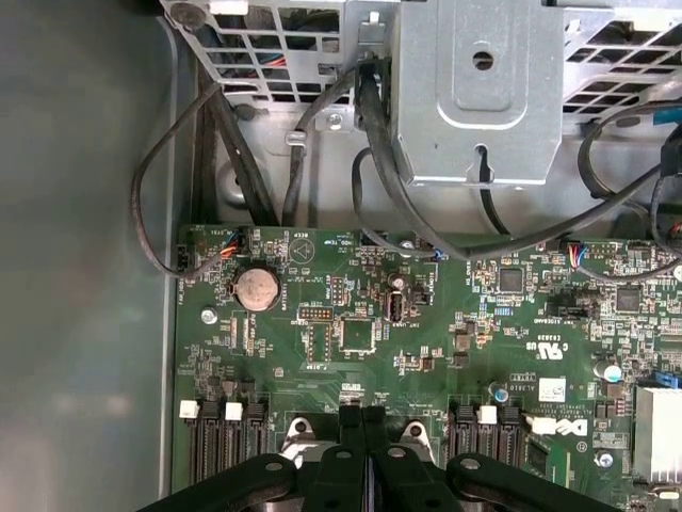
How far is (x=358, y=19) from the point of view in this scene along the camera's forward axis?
0.442 ft

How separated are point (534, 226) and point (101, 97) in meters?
0.201

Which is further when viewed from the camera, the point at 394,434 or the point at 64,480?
the point at 394,434

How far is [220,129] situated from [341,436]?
157 millimetres

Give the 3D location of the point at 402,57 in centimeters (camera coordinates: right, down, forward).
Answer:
(1.9, -6.0, 12.3)

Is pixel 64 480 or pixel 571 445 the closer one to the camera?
pixel 64 480

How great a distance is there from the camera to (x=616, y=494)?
0.672 ft

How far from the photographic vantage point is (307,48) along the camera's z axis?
155mm

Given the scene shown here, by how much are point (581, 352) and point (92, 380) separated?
211 millimetres

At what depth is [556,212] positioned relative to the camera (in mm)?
218

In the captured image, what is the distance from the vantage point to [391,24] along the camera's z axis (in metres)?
0.132

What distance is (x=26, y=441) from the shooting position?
112 mm

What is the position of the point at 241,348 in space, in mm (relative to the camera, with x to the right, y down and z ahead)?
(-47, 42, 205)

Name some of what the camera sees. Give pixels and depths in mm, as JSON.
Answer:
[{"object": "green circuit board", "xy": [425, 363], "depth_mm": 204}]

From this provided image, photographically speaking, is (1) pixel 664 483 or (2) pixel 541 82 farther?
(1) pixel 664 483

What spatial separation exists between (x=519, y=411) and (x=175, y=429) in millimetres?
166

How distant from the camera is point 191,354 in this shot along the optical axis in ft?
0.673

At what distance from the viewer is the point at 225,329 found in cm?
20.5
